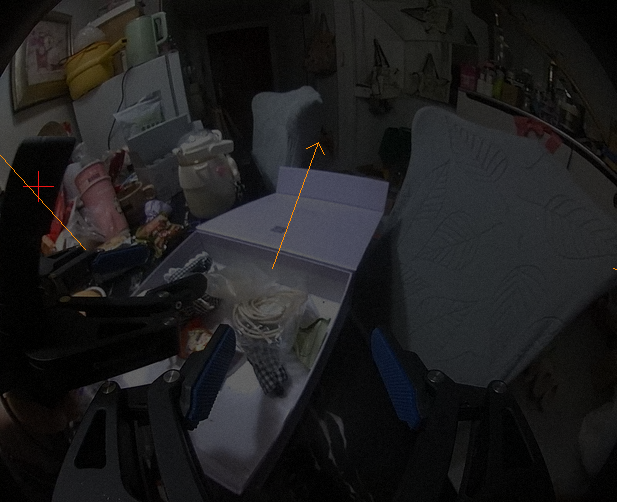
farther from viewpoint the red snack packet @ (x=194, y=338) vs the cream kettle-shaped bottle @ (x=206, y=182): the cream kettle-shaped bottle
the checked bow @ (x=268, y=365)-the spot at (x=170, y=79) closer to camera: the checked bow @ (x=268, y=365)
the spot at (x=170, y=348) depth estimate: 10 cm
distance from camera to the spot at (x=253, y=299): 21 cm
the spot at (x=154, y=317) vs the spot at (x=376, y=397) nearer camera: the spot at (x=154, y=317)
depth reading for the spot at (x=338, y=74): 136 cm
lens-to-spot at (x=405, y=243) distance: 44 cm
